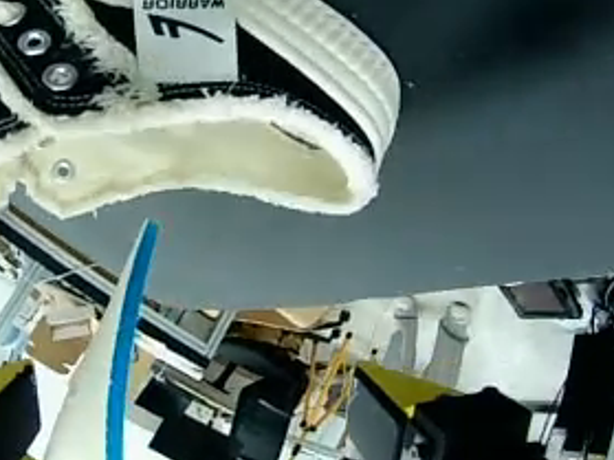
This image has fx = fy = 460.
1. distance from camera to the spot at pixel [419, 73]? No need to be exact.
The spot at pixel [419, 73] sits about 18cm away.
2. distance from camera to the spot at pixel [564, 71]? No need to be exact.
The spot at pixel [564, 71] sits about 15cm away.
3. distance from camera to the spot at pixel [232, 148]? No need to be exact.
The spot at pixel [232, 148] sits about 20cm away.
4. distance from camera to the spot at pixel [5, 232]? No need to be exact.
The spot at pixel [5, 232] sits about 114cm away.
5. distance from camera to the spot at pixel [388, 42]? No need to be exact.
The spot at pixel [388, 42] sits about 17cm away.
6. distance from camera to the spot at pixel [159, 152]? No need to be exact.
The spot at pixel [159, 152] sits about 19cm away.
